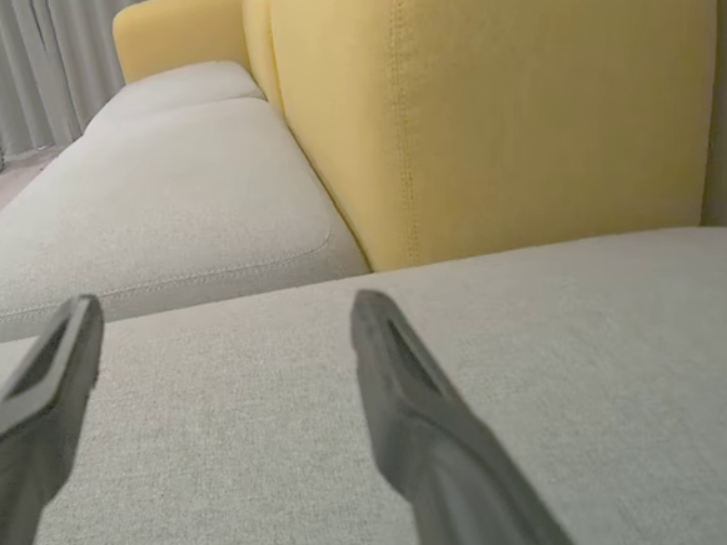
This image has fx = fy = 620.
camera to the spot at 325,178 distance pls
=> The camera is 94.8 centimeters from the spot at 325,178.
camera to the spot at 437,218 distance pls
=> The camera is 62.2 centimeters from the spot at 437,218.
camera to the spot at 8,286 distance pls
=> The camera is 63.6 centimeters from the spot at 8,286.
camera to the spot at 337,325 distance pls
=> The camera is 42.7 centimeters from the spot at 337,325.
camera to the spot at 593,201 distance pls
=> The camera is 63.5 centimeters from the spot at 593,201.
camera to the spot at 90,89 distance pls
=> The camera is 345.9 centimeters from the spot at 90,89.
